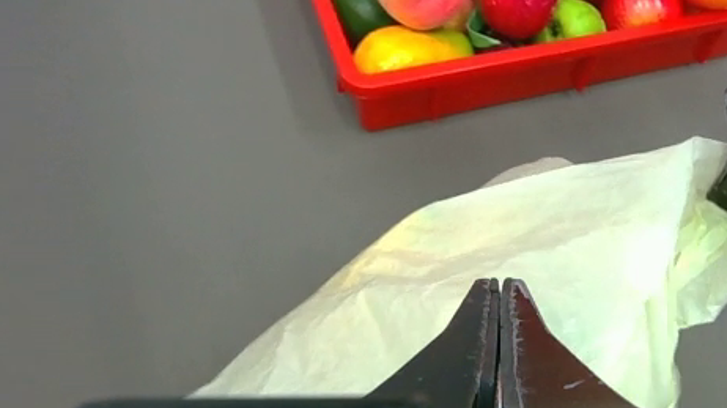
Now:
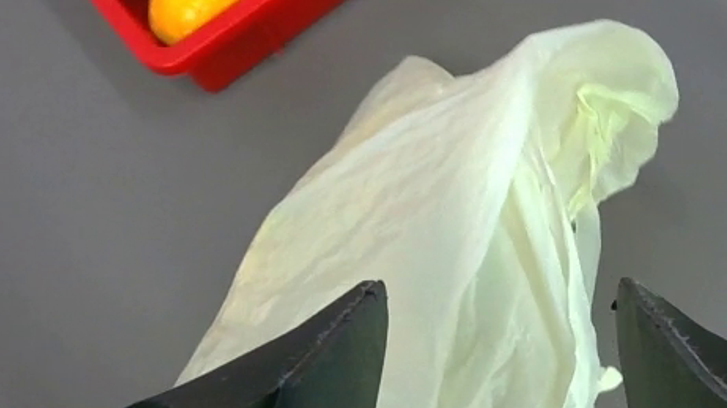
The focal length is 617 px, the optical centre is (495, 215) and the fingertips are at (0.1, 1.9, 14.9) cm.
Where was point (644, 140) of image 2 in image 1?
out of view
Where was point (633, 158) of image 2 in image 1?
[718, 290]
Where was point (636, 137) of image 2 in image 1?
[725, 267]
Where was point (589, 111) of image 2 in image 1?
[701, 220]
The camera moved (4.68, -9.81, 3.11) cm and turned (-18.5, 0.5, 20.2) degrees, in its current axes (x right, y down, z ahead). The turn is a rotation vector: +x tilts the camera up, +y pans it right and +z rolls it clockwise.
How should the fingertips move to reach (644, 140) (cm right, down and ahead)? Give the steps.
Same point in image 1: out of view, so can't triangulate
Estimated depth ~ 31.9 cm
Right of the camera = (x - centre x) * depth / focal length = (644 - 495) * 31.9 / 617 = 7.7 cm
Down from the camera = (y - centre y) * depth / focal length = (140 - 215) * 31.9 / 617 = -3.9 cm
From the fingertips = (right, down, depth) - fingertips = (7.7, -3.9, 31.9) - (0.1, 1.9, 14.9) = (7.6, -5.8, 17.0) cm
Between the fingers? no
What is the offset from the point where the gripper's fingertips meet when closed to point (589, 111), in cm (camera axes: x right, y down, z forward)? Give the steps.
Same point in image 1: (701, 220)
Lens distortion: small
Without the rotation = (701, 220) rotated by (18.5, -0.5, -20.2) degrees = (661, -59)
Shift in y = -59 - 111 = -170 px
Pixels from centre = -59 - 215 = -274 px
Depth = (focal length * move down - pixels from centre * move ahead) / shift = (617 * (-9.81) - (-274) * 3.11) / (-170) = (-6052.77 - (-852.14)) / (-170) = -5200.63 / (-170) = 30.6 cm
Right of the camera = (x - centre x) * depth / focal length = (589 - 495) * 30.6 / 617 = 4.7 cm
Down from the camera = (y - centre y) * depth / focal length = (111 - 215) * 30.6 / 617 = -5.2 cm
From the fingertips = (right, down, depth) - fingertips = (4.7, -5.2, 30.6) - (0.1, 1.9, 14.9) = (4.6, -7.1, 15.7) cm
Between the fingers? no
